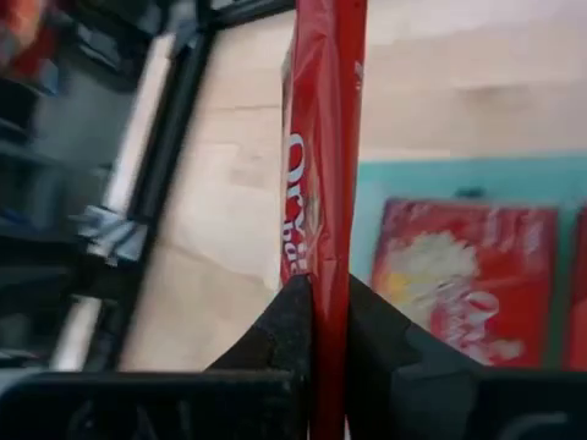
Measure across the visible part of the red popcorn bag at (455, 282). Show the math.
True span ~ 9.7 cm
Edge pixels: (373, 276), (550, 289)
Span in pixels = sqrt((550 - 373)**2 + (289 - 276)**2) = 177 px
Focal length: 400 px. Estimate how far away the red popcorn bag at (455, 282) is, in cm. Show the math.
Distance = focal length * true span / span in pixels = 400 * 9.7 / 177 = 21.9 cm
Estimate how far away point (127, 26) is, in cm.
259.9
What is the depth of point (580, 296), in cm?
18.3
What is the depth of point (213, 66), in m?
0.525
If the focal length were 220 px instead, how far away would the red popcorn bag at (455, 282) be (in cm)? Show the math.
Distance = focal length * true span / span in pixels = 220 * 9.7 / 177 = 12.1 cm
